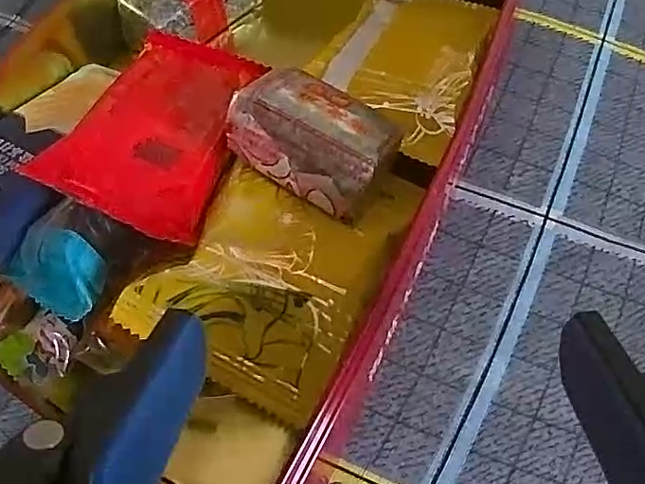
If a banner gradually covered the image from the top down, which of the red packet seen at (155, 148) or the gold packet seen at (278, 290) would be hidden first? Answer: the red packet
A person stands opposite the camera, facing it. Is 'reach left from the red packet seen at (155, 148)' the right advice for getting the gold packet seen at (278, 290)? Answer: yes
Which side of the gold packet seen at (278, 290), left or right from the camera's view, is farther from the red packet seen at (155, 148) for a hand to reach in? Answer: right
